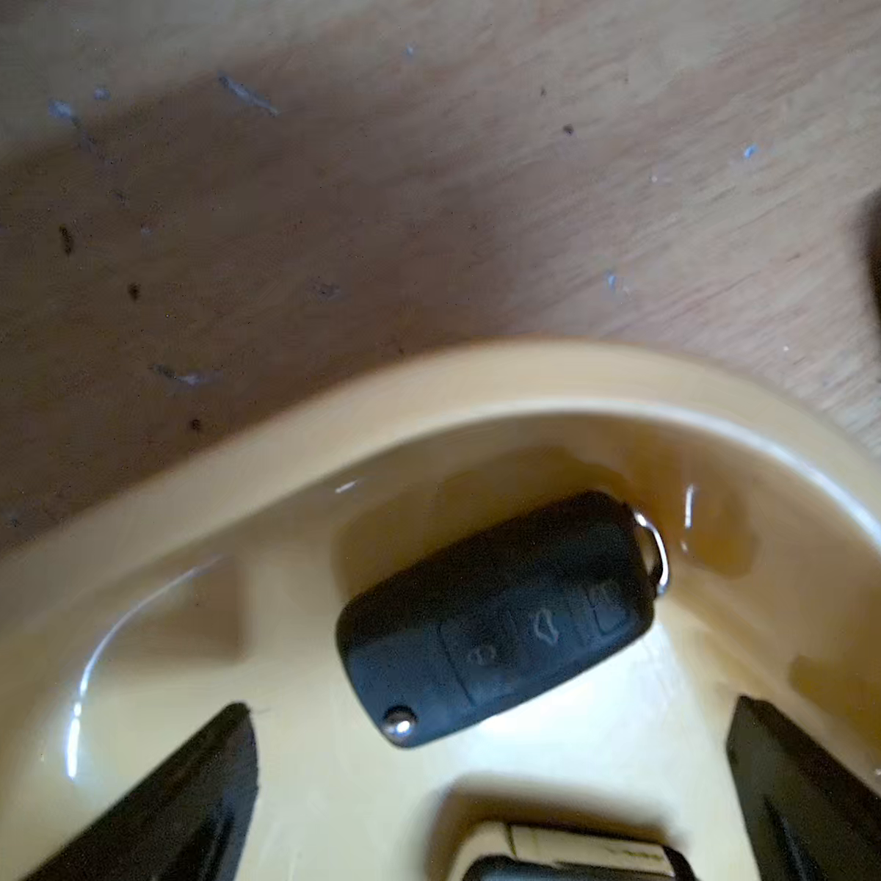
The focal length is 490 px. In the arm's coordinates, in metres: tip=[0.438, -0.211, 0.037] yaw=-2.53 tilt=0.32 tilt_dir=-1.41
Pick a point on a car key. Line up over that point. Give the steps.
Car key: pixel (516, 607)
Where the gripper would land: (486, 716)
Error right in the picture ≈ 0.006 m
Error up in the picture ≈ 0.021 m
Picture right, in the arm's axes = (cos(yaw), sin(yaw)) = (cos(-2.53), sin(-2.53)) = (-0.819, -0.574)
Picture up, in the arm's axes = (-sin(yaw), cos(yaw)) = (0.574, -0.819)
Move = error right × picture right + error up × picture up = 0.006 × (-0.819, -0.574) + 0.021 × (0.574, -0.819) = (0.007, -0.021) m
Goal = tip + move = (0.438, -0.211) + (0.007, -0.021) = (0.445, -0.232) m
Length of the move = √(0.007² + (-0.021)²) = 0.022 m
Already lined up (within 0.02 m)? 0.022 ≥ 0.02, so no
